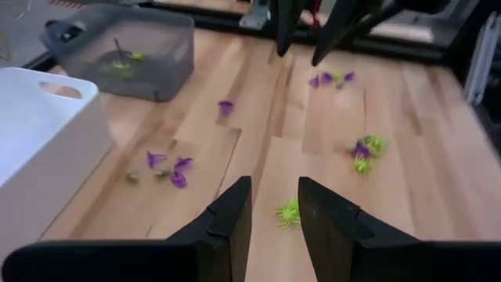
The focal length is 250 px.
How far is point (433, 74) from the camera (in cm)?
49.2
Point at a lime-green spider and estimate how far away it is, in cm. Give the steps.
Location: (287, 211)
Edge pixels: (286, 204), (290, 224)
Apparent size = √((290 - 286)² + (224 - 204)²) = 20 px
Actual size ≈ 2.3 cm
Depth = focal length · actual size / apparent size = 250 · 2.3 / 20 = 28.8 cm
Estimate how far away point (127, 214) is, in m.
0.272
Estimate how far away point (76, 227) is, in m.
0.260
